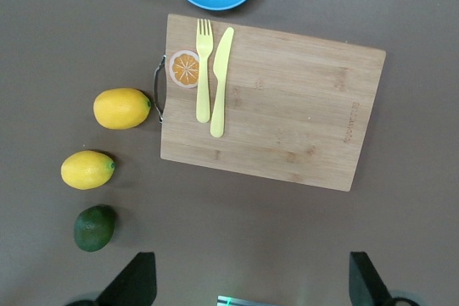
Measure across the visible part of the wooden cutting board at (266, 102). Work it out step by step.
Physical span: about 32.2 cm
Opposite edges: (166, 86), (367, 120)
Apparent span = sqrt((367 - 166)^2 + (120 - 86)^2) = 204 px
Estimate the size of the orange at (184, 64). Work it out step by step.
Physical span: about 5.6 cm
Opposite edges: (184, 50), (184, 86)
Apparent span = 86 - 50 = 36 px
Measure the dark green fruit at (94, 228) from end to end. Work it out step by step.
Physical span: about 7.8 cm
Opposite edges: (94, 206), (94, 251)
Apparent span = 251 - 206 = 45 px
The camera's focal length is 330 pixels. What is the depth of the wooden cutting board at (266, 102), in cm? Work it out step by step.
Depth = focal length * physical span / apparent span = 330 * 32.2 / 204 = 52.1 cm
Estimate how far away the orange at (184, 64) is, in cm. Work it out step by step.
Depth = focal length * physical span / apparent span = 330 * 5.6 / 36 = 51.3 cm
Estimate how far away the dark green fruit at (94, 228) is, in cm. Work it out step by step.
Depth = focal length * physical span / apparent span = 330 * 7.8 / 45 = 57.2 cm
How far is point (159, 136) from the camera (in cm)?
55.7
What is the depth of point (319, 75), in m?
0.50
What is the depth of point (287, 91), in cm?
51.1
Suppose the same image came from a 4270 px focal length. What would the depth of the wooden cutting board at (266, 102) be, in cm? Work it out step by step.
Depth = focal length * physical span / apparent span = 4270 * 32.2 / 204 = 674.0 cm
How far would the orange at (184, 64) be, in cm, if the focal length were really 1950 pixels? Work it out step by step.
Depth = focal length * physical span / apparent span = 1950 * 5.6 / 36 = 303.3 cm
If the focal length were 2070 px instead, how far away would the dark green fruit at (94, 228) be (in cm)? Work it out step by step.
Depth = focal length * physical span / apparent span = 2070 * 7.8 / 45 = 358.8 cm
